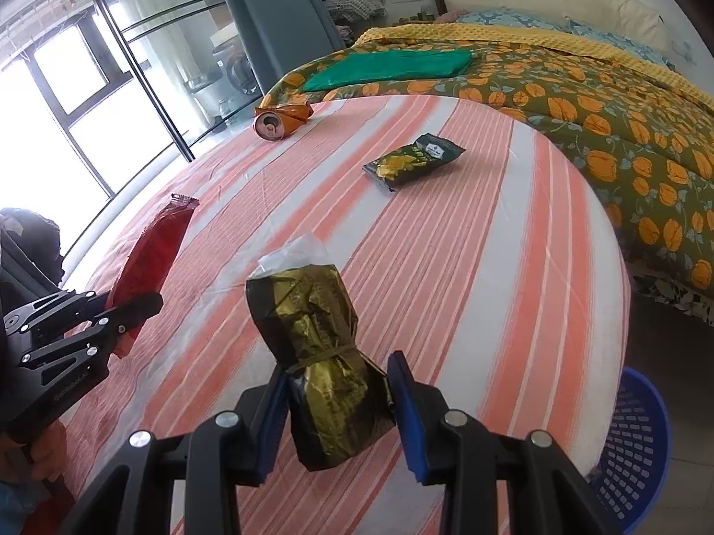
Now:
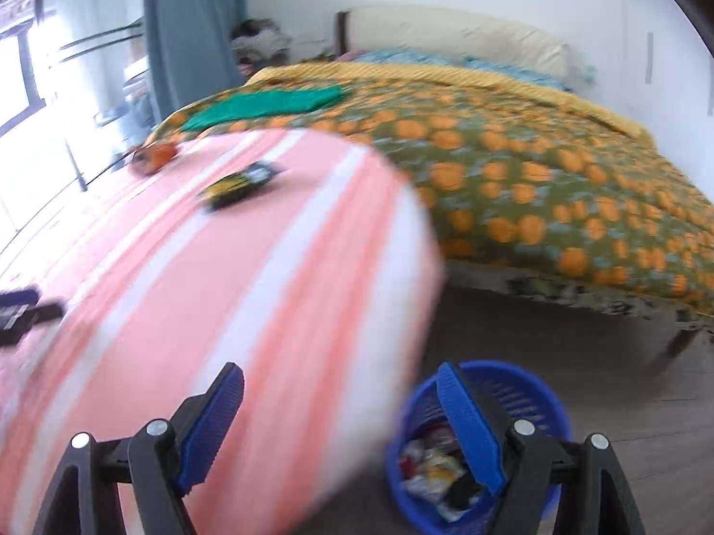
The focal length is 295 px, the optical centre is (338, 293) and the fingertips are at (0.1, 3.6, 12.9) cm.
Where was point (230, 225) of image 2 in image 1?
[421, 211]
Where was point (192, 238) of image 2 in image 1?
[377, 222]
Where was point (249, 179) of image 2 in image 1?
[426, 156]
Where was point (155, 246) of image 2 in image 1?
[325, 226]
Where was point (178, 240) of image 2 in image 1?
[357, 221]
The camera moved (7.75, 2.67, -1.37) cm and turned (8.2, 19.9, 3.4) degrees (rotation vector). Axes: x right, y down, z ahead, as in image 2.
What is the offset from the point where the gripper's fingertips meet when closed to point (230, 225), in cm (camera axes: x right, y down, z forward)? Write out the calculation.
In image 1: (421, 211)
Lens distortion: too large to triangulate
Depth ≈ 24.3 cm
Right of the camera ≈ -9.5 cm
Down from the camera ≈ -6.0 cm
Offset = (right, down, depth) − fingertips = (-9.5, -6.0, 24.3) − (0.1, 3.6, 12.9) = (-9.6, -9.6, 11.4) cm
If I closed now, would that point be between the fingertips? no
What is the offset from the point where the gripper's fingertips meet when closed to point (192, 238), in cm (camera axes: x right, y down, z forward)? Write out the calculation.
In image 1: (377, 222)
Lens distortion: too large to triangulate
Depth ≈ 23.6 cm
Right of the camera ≈ -12.9 cm
Down from the camera ≈ -4.9 cm
Offset = (right, down, depth) − fingertips = (-12.9, -4.9, 23.6) − (0.1, 3.6, 12.9) = (-13.0, -8.5, 10.7) cm
If I closed now, would that point be between the fingertips? no
